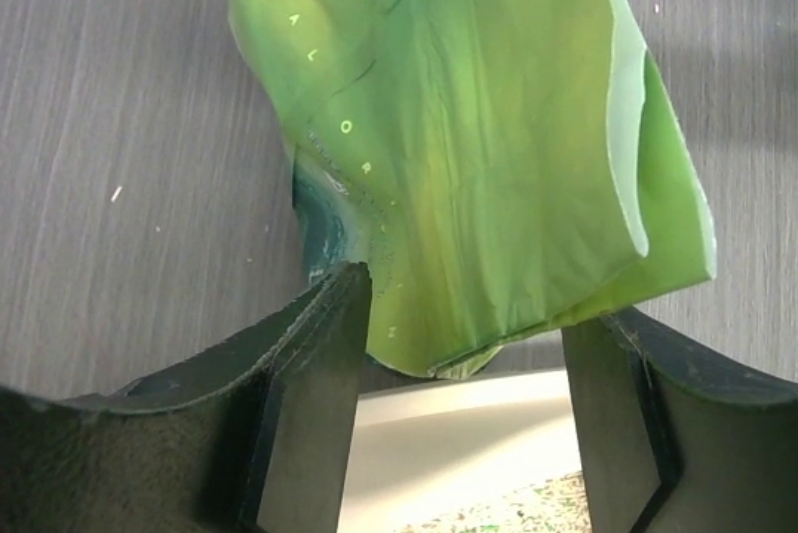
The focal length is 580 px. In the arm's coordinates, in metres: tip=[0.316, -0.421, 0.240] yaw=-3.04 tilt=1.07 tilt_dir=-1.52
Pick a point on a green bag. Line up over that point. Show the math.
Green bag: pixel (439, 37)
Where the gripper would land: (462, 279)
Error right in the picture ≈ -0.008 m
Error up in the picture ≈ 0.051 m
Picture right, in the arm's axes = (cos(yaw), sin(yaw)) = (cos(-3.04), sin(-3.04)) = (-0.995, -0.101)
Picture up, in the arm's axes = (-sin(yaw), cos(yaw)) = (0.101, -0.995)
Move = error right · picture right + error up · picture up = -0.008 · (-0.995, -0.101) + 0.051 · (0.101, -0.995) = (0.013, -0.050) m
Target = tip + move = (0.316, -0.421) + (0.013, -0.050) = (0.329, -0.471) m
Length of the move = √(0.013² + (-0.050)²) = 0.052 m
Lined up to begin with (within 0.02 m)? 0.052 ≥ 0.02, so no
